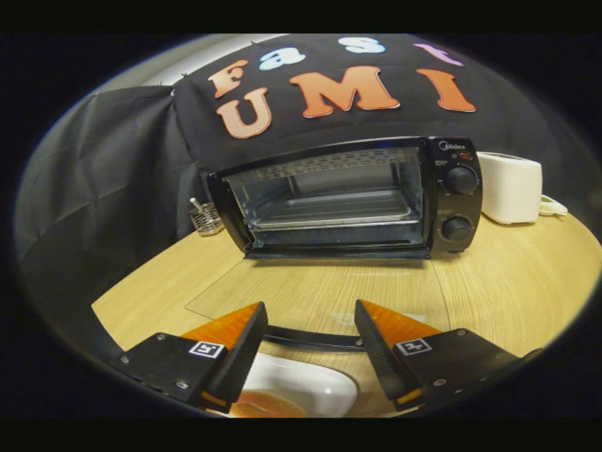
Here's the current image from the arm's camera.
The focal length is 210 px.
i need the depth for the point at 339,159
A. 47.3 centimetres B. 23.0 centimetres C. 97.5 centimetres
B. 23.0 centimetres
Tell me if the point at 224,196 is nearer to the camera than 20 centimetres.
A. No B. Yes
A. No
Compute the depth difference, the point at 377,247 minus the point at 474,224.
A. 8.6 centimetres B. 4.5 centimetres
A. 8.6 centimetres
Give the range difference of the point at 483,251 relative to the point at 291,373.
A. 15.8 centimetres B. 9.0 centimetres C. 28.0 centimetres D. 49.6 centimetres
B. 9.0 centimetres
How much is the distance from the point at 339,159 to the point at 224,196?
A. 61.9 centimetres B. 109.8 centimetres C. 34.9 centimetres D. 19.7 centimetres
D. 19.7 centimetres
